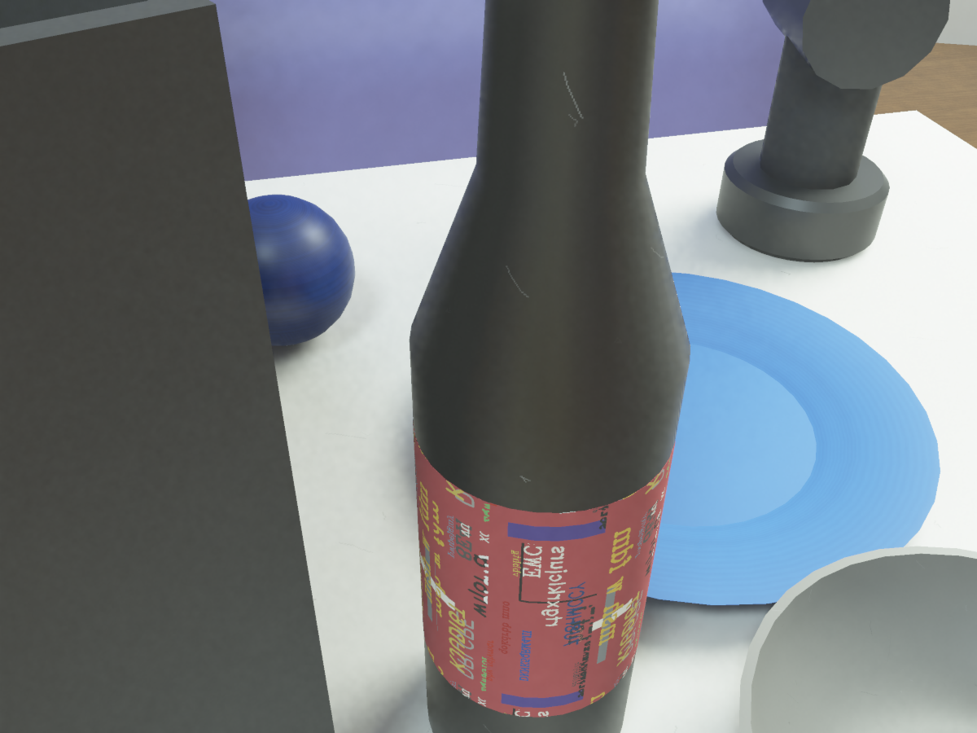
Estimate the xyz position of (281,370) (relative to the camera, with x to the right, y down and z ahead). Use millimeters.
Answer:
(-91, 2, 411)

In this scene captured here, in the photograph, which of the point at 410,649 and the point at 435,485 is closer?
the point at 435,485

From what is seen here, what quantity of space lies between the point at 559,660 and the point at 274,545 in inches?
3.37

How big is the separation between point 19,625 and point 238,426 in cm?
4.4

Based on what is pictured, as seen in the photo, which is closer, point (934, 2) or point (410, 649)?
point (410, 649)

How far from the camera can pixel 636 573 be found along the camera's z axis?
0.711ft

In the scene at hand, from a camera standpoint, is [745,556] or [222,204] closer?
[222,204]

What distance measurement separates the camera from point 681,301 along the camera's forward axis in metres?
0.44

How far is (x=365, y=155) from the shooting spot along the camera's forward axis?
687mm

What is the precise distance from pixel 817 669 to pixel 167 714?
192 mm

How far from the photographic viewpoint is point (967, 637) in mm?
289

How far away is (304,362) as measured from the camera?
41.6 centimetres

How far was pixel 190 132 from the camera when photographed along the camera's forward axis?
120 mm

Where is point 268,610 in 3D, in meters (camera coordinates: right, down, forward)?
(-0.042, 0.047, 0.178)

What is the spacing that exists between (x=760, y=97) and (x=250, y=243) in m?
0.69

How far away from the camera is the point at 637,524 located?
0.668 feet

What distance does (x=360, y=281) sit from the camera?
46.8 centimetres
